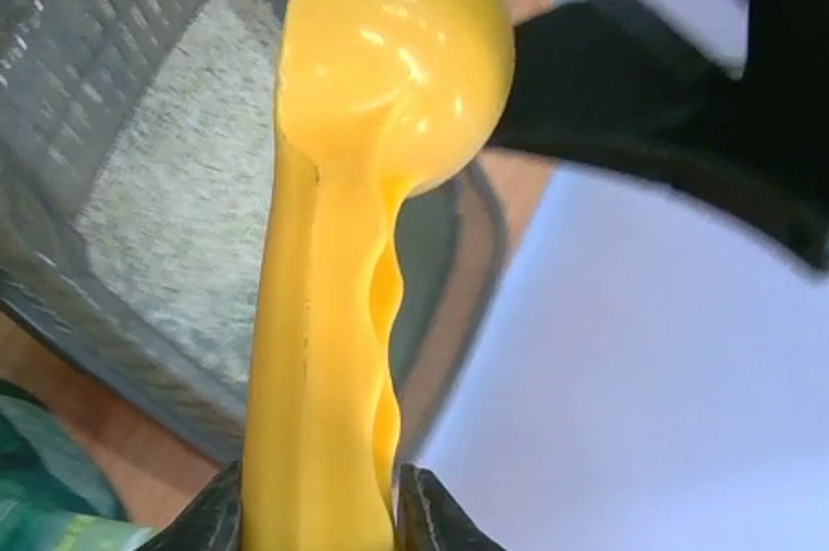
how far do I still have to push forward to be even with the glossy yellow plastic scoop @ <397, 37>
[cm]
6.9
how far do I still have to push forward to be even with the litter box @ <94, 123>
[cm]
21.2
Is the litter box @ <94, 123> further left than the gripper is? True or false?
True
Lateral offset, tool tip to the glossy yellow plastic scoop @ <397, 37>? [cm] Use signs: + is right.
2.0
